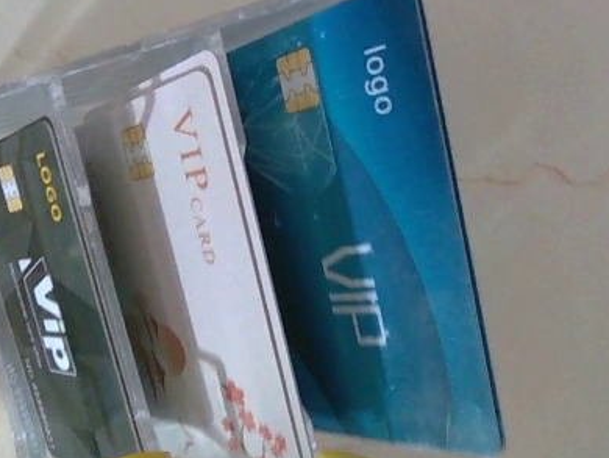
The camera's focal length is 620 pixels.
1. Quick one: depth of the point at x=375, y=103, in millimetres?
~105 millimetres.
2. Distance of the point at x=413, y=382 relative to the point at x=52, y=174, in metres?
~0.080 metres.
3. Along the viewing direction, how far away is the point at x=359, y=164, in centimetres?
~10.8 centimetres.
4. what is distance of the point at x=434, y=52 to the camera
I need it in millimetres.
~169 millimetres.
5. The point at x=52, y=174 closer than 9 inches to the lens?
Yes.
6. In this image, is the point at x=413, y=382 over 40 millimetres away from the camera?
Yes.
